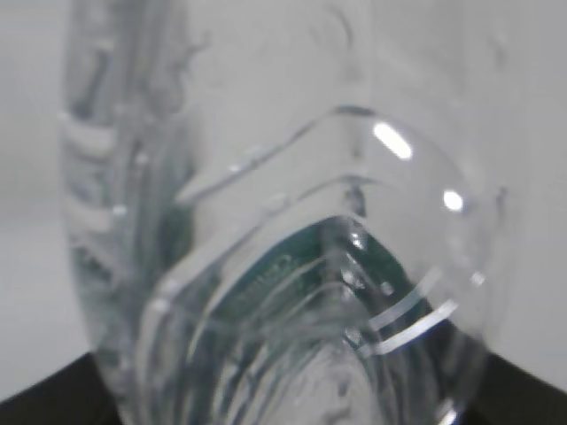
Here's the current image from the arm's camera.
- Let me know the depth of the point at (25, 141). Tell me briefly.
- The distance between the lens and the point at (25, 141) is 0.276 meters.
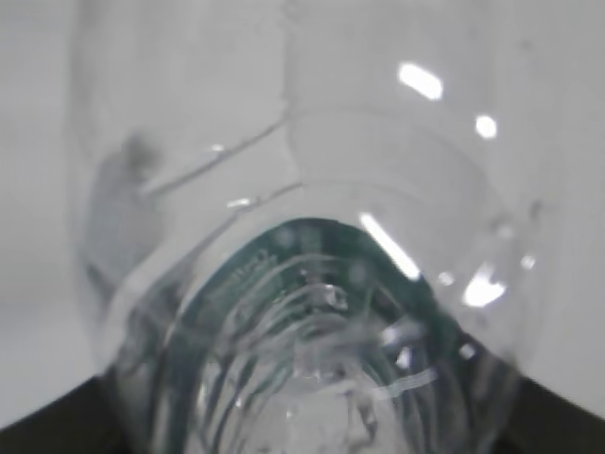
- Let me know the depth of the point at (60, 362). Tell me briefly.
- The distance between the lens and the point at (60, 362) is 0.323 meters.
